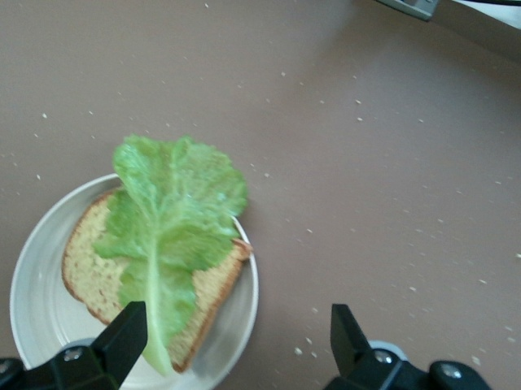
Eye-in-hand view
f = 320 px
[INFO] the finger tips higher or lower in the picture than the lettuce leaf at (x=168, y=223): lower
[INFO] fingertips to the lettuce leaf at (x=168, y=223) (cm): 10.6
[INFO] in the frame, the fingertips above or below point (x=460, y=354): above
